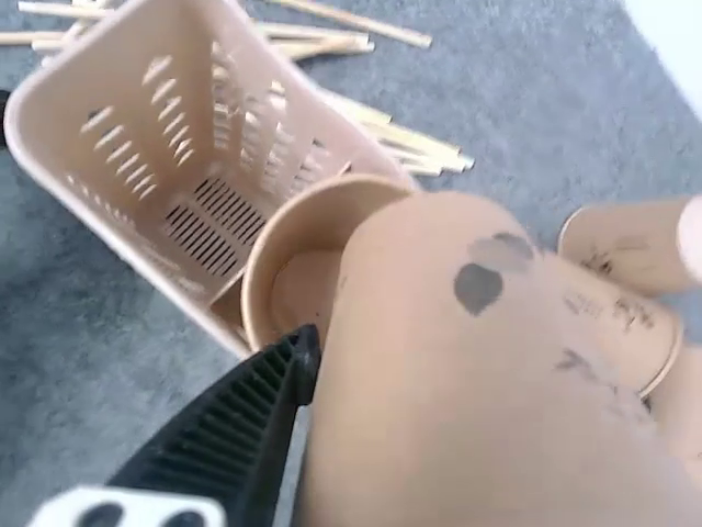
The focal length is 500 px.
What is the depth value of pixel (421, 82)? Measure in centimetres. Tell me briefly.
The distance from the camera to pixel (421, 82) is 34.7 cm.

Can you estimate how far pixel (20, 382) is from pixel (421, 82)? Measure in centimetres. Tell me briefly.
Between pixel (421, 82) and pixel (20, 382), the distance is 30.1 cm.

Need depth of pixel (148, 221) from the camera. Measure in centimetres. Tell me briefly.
From the lens, pixel (148, 221) is about 29.3 cm away.

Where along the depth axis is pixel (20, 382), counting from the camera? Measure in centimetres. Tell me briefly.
The camera sees pixel (20, 382) at a depth of 25.4 cm.

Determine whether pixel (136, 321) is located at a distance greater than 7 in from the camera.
yep

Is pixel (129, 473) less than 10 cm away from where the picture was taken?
yep

